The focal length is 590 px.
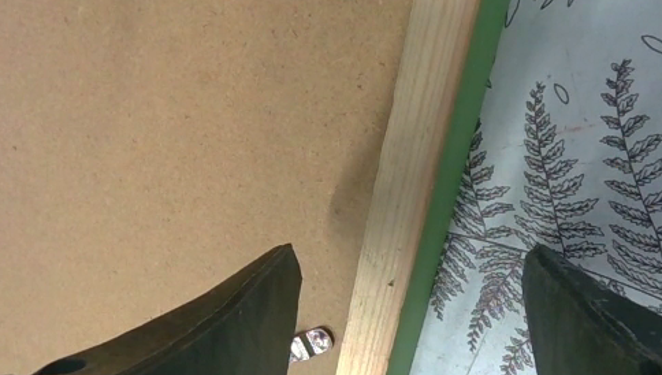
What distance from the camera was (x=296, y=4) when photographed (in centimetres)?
15.4

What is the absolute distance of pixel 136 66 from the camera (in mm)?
195

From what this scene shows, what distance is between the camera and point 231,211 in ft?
0.62

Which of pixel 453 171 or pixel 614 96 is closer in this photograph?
pixel 614 96

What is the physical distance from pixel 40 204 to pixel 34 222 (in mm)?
11

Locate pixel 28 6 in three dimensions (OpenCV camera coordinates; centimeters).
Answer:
(-10.3, -6.2, 21.7)

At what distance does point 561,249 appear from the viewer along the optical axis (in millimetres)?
142

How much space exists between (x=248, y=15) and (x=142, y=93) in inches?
2.05

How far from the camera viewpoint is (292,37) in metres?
0.16

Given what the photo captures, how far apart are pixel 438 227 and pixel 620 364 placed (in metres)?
0.08

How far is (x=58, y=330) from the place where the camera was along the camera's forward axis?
0.27 meters

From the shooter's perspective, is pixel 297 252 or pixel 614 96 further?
pixel 297 252

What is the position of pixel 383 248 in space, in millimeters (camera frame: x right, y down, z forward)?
(14, 16, 158)

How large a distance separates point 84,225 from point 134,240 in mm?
28

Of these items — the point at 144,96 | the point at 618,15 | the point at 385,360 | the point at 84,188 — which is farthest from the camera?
the point at 84,188

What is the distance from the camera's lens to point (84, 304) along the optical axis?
255 millimetres

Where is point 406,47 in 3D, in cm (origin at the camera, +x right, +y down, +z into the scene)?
(1.8, -3.3, 13.9)

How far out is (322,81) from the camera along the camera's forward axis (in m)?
0.16

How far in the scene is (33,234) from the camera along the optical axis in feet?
0.86

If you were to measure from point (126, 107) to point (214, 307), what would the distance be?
4.67 inches

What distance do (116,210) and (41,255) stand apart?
0.06 metres

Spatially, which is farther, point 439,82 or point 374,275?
point 374,275

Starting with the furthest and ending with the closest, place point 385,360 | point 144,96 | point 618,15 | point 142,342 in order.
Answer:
point 144,96, point 385,360, point 618,15, point 142,342
